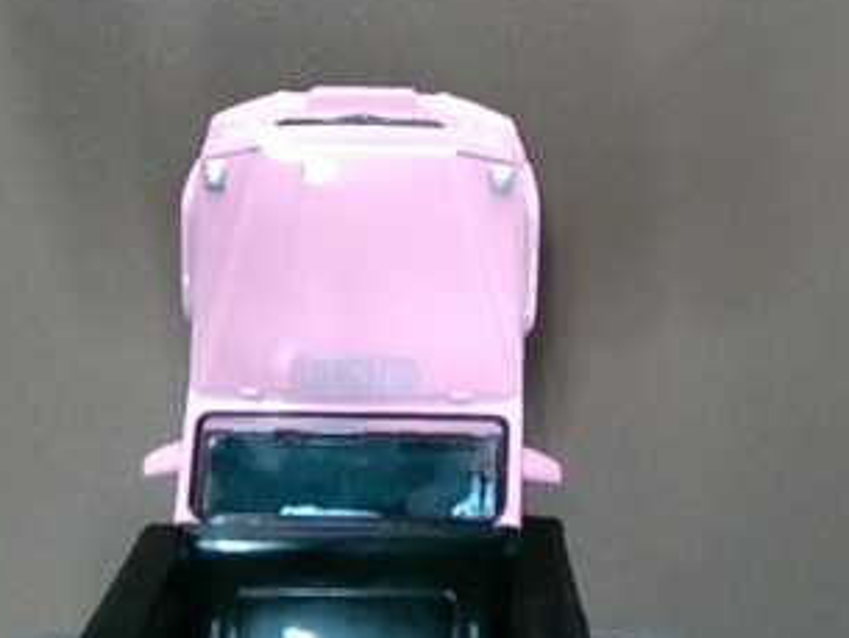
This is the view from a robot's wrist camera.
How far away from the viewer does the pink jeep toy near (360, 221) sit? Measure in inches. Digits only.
5.4
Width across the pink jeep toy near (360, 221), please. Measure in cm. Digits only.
4.5
